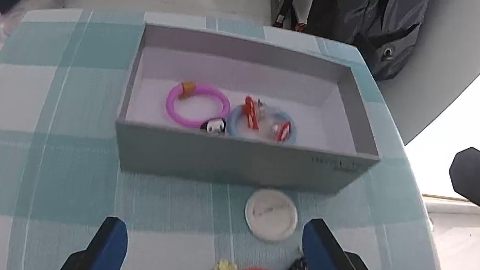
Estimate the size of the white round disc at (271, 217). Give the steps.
Physical span: about 4.1 cm
Edge pixels: (271, 189), (271, 243)
Apparent span = 243 - 189 = 54 px
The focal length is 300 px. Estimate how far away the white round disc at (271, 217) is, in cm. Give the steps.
Distance = focal length * physical span / apparent span = 300 * 4.1 / 54 = 22.8 cm
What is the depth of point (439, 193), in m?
0.660
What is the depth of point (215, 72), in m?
0.253
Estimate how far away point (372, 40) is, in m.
0.441
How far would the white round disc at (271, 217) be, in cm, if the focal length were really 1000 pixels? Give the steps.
Distance = focal length * physical span / apparent span = 1000 * 4.1 / 54 = 75.9 cm
